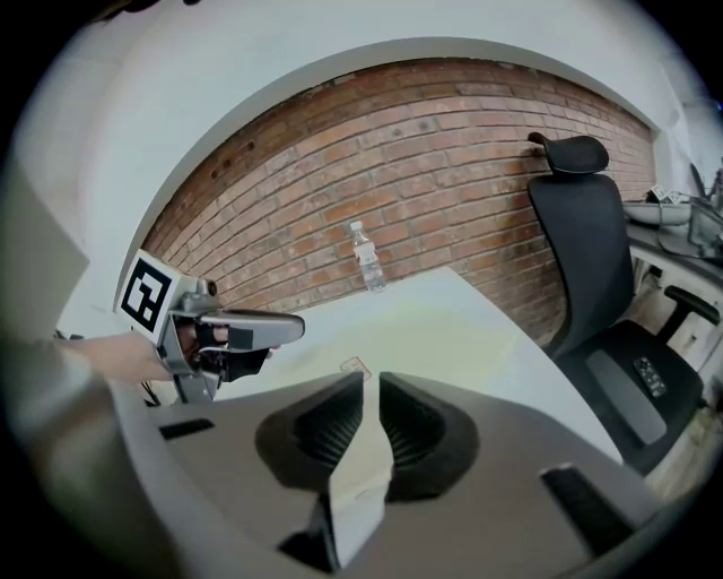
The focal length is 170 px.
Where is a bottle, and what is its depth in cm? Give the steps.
Pixel: (365, 250)
Endpoints: (355, 221), (378, 291)
Size in the image = sqrt((378 - 355)^2 + (291 - 221)^2) = 74 px
Real size: about 22.1 cm
Depth = focal length * real size / size in the image = 170 * 22.1 / 74 = 50.8 cm
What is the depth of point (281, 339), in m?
0.131
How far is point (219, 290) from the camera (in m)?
0.629
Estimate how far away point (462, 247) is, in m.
0.519
